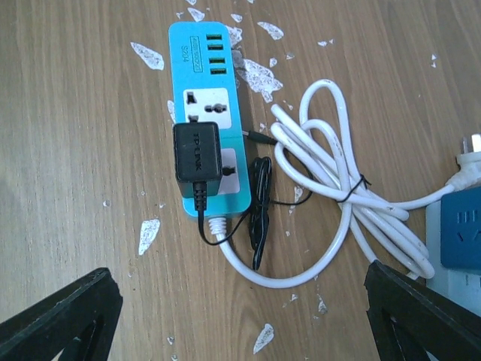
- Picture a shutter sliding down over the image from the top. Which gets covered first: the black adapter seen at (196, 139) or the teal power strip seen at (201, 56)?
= the teal power strip
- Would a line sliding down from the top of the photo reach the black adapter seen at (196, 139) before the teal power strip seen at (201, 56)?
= no
